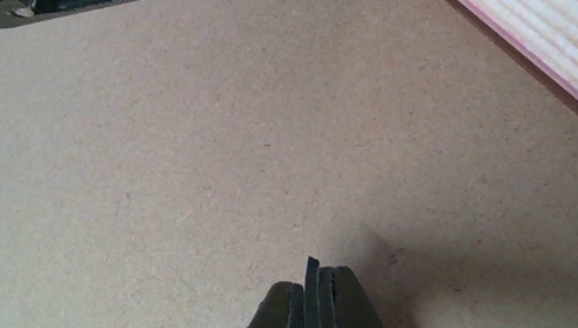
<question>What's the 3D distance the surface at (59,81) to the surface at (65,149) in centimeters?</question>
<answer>2.5 cm</answer>
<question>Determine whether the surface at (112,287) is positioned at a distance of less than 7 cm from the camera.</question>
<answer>Nope</answer>
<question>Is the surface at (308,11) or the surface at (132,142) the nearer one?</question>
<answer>The surface at (308,11)</answer>
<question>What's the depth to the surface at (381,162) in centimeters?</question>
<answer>9.8 cm</answer>
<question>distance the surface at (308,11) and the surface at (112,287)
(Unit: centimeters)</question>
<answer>9.1 cm</answer>
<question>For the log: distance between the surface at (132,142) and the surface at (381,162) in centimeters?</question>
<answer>7.7 cm</answer>
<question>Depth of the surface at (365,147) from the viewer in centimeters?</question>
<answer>10.0 cm</answer>
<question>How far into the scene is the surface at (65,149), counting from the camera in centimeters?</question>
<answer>16.2 cm</answer>
